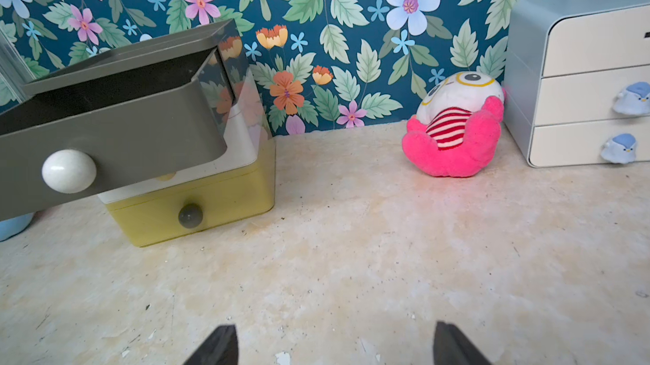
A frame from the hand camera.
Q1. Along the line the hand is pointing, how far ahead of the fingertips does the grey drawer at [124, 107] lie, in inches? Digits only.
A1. 5.6

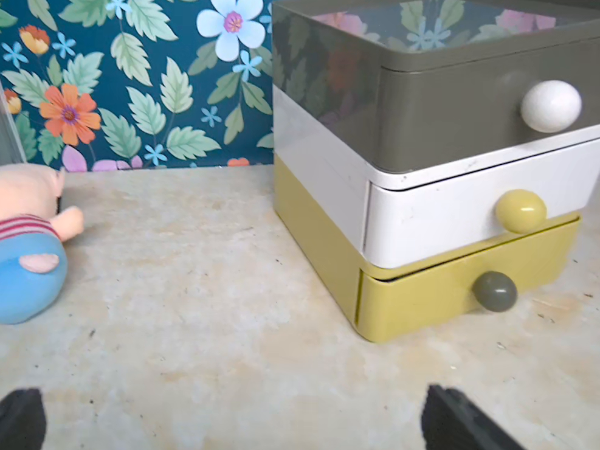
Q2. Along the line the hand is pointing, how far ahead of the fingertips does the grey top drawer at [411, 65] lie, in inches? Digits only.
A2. 6.5

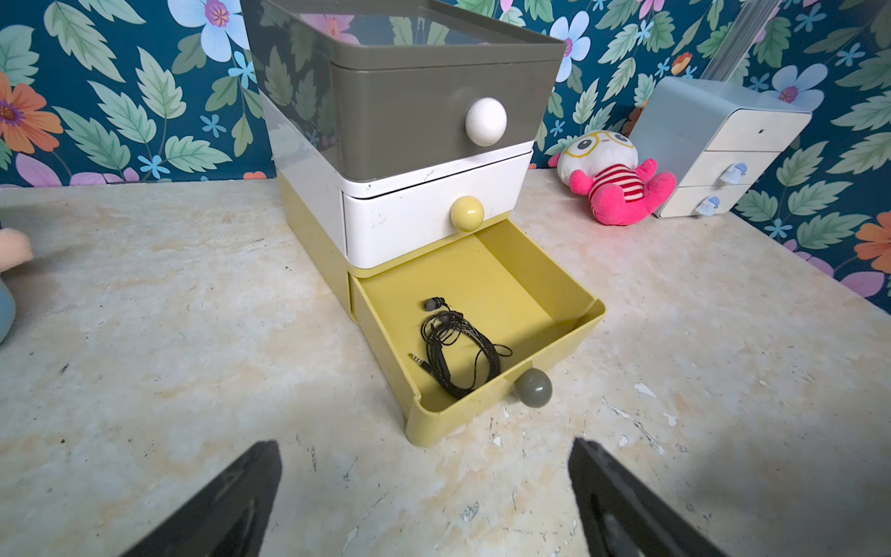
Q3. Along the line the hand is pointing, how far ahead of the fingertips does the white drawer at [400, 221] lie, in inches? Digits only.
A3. 6.9

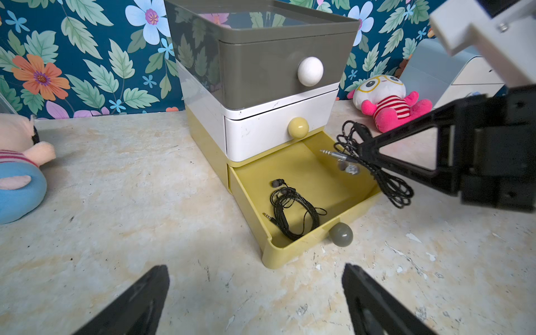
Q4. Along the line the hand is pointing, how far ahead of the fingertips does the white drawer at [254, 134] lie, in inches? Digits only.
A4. 6.7

